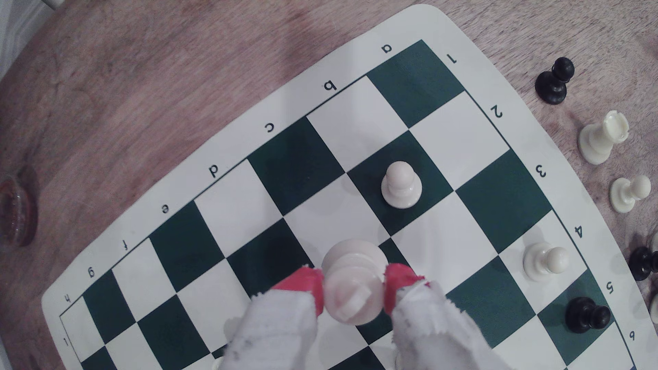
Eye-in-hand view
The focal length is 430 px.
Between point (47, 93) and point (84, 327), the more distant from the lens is point (47, 93).
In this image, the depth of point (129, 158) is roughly 22.8 cm.
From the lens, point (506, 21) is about 20.8 cm away.
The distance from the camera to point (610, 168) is 18.5 cm.
